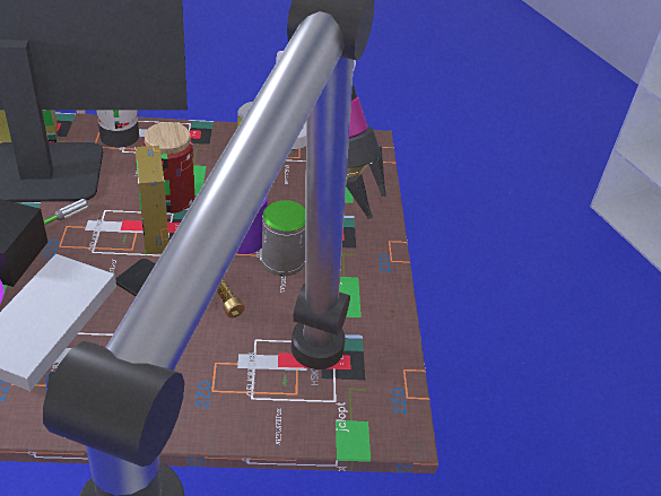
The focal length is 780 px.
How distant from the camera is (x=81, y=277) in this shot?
1.215 metres

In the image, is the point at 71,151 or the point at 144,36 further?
the point at 71,151

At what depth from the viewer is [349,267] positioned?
132.5 centimetres

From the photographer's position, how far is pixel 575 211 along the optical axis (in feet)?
8.817

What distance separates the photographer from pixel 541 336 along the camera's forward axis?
226.2cm

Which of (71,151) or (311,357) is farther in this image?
(71,151)

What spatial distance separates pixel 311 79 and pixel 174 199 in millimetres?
752

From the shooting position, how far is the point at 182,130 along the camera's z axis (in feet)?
4.336

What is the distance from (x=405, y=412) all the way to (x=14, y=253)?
2.123 feet

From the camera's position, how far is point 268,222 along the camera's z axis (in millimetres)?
1229

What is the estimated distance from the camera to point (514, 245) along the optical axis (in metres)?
2.535

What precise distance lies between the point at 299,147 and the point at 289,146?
3.053 feet

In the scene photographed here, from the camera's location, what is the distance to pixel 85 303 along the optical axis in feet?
3.864

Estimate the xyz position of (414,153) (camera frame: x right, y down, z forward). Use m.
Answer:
(0.309, -0.350, 2.858)

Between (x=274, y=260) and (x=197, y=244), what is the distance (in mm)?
726

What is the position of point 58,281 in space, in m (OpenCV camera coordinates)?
(-0.423, 0.053, 1.204)
